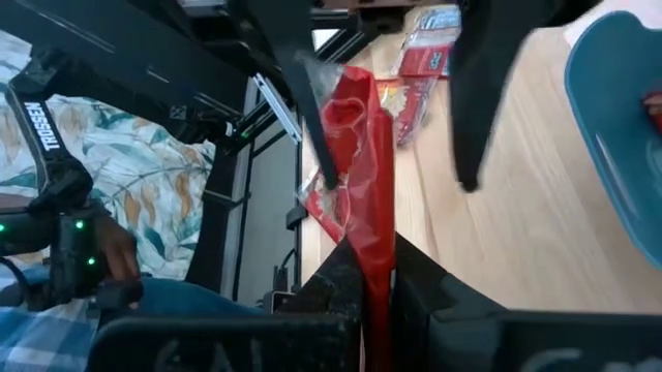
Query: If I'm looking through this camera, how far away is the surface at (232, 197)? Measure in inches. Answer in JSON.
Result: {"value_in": 100.7}
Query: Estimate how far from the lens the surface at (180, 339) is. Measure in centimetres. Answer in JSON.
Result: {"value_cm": 3.5}
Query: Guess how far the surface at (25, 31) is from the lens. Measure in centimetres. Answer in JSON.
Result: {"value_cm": 189.8}
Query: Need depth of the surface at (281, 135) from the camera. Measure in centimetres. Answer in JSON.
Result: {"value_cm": 246.1}
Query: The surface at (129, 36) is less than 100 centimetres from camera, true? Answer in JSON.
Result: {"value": false}
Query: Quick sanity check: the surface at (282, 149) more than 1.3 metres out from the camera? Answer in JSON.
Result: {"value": true}
